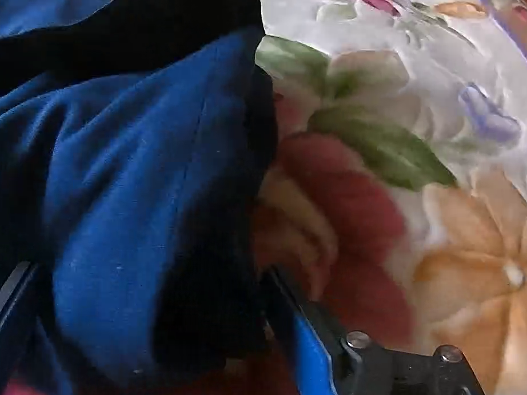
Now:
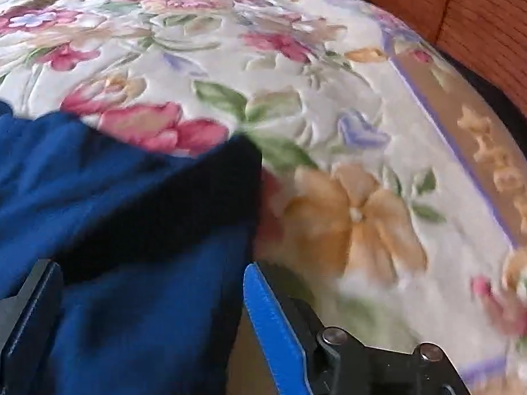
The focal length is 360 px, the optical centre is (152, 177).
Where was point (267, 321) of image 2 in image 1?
on the gripper
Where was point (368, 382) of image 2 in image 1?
on the gripper
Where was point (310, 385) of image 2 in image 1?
on the gripper
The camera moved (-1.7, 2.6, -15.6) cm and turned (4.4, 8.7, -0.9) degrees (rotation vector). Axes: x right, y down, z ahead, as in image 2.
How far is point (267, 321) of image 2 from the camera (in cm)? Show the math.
Match in image 1: it moves with the camera, so can't triangulate
Depth ≈ 9.0 cm
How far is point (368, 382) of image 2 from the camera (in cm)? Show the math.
Match in image 1: it moves with the camera, so can't triangulate
Depth ≈ 5.6 cm
